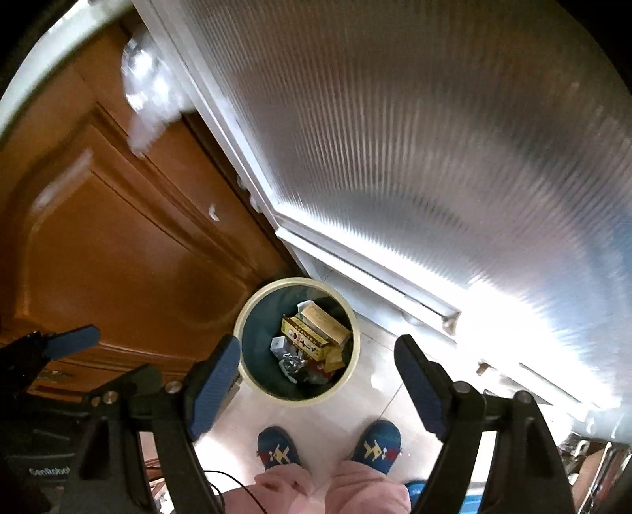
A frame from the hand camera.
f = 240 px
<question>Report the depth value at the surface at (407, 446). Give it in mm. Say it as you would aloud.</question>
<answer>Four hundred eighty-nine millimetres.</answer>
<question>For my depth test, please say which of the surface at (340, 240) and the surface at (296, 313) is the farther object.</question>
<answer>The surface at (296, 313).</answer>
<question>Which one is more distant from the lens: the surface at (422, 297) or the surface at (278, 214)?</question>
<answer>The surface at (278, 214).</answer>
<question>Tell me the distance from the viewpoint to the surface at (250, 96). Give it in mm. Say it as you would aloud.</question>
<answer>One hundred twenty-nine millimetres.</answer>
